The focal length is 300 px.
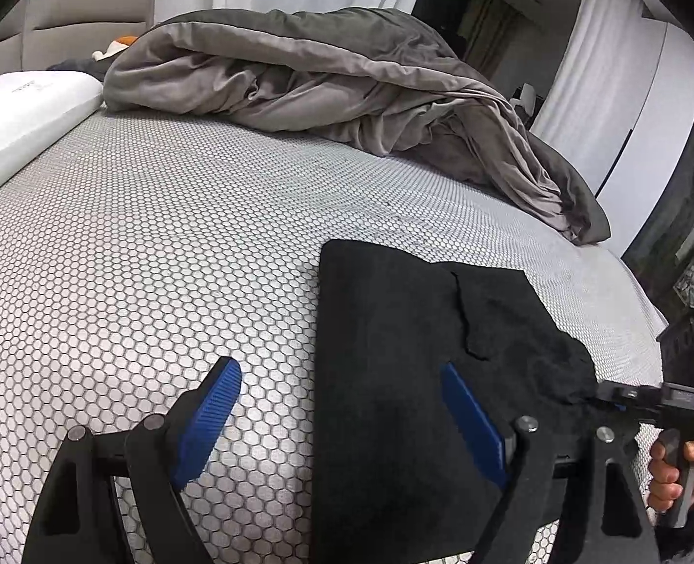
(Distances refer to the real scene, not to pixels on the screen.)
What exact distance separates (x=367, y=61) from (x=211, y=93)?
304 millimetres

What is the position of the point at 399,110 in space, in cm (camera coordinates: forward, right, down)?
(58.7, 11.8, -38.0)

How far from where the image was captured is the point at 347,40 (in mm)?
431

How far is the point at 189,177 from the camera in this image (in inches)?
14.19

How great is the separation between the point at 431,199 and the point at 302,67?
0.372m

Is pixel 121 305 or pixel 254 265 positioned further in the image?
pixel 254 265

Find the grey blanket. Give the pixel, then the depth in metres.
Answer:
(349, 96), 0.521 metres

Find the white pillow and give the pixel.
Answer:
(18, 120)

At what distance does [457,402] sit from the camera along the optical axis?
0.101m

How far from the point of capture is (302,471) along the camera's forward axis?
15.4 centimetres

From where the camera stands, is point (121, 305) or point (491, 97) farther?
point (491, 97)

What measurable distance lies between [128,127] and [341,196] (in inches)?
18.15

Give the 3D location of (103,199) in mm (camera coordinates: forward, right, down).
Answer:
(263, -290, -101)

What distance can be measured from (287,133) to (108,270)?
0.509m

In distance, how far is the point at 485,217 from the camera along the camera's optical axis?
64.3cm

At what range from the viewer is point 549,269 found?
1.883 ft

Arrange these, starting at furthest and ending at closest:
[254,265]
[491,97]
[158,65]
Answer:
[491,97] > [158,65] > [254,265]

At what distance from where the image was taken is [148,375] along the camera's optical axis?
0.518 ft

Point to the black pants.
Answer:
[398,389]

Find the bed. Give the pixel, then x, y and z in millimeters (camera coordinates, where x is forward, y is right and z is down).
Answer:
(154, 247), at (243, -181, -33)

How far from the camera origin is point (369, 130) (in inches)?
24.86
